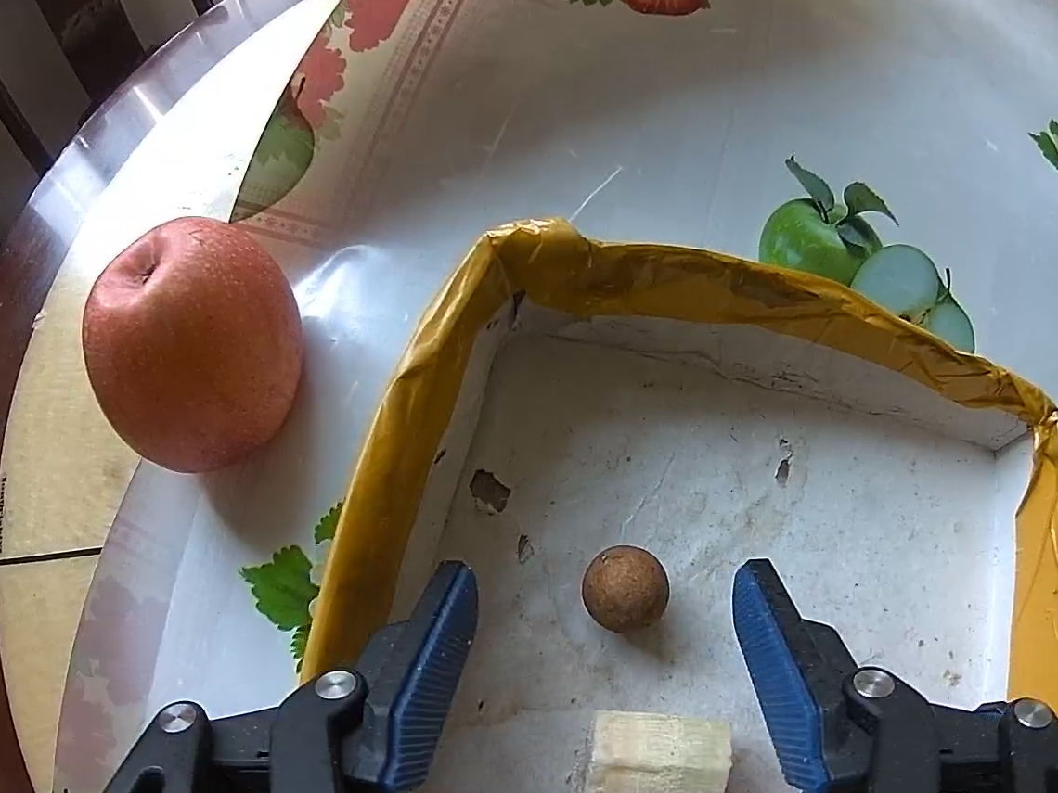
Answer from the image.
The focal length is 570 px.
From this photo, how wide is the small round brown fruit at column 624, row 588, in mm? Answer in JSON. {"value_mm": 21}
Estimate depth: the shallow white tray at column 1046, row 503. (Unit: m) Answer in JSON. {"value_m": 0.139}
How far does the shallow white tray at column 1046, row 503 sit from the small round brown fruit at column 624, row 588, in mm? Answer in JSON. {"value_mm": 135}
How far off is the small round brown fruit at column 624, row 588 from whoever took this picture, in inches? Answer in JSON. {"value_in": 5.1}
